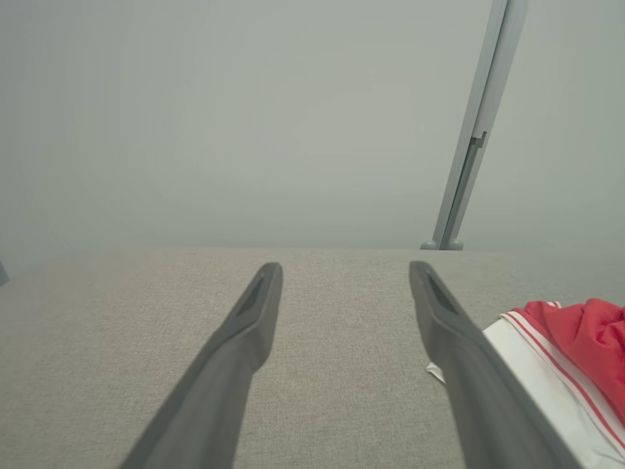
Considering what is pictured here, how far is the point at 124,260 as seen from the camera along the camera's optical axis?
40.0 centimetres

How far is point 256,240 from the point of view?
715mm

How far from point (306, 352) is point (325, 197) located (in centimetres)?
46.1

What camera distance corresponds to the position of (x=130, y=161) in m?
0.62

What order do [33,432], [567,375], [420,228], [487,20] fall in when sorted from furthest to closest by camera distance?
1. [420,228]
2. [487,20]
3. [567,375]
4. [33,432]

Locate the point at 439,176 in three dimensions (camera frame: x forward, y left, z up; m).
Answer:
(0.686, -0.281, 0.128)

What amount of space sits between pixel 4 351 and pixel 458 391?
1.144 ft

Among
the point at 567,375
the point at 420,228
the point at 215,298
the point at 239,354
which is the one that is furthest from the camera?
the point at 420,228

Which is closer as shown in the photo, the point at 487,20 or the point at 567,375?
the point at 567,375

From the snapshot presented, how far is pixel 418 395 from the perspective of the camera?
0.735ft

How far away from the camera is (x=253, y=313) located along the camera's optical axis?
8.3cm

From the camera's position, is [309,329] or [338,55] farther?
[338,55]

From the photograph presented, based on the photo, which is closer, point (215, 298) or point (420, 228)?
point (215, 298)

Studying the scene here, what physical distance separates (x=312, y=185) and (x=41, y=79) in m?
0.48

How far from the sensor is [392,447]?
0.19 meters

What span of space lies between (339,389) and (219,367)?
18.7 cm

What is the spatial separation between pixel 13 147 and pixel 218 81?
37.6 centimetres

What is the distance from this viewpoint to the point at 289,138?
628mm

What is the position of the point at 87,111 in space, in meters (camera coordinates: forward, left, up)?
(0.581, 0.379, 0.208)

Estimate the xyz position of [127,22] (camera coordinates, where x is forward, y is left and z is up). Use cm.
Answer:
(52.9, 28.6, 33.0)

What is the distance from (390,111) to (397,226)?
252 mm

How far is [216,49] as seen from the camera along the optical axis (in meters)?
0.56

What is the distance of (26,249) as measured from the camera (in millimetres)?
684
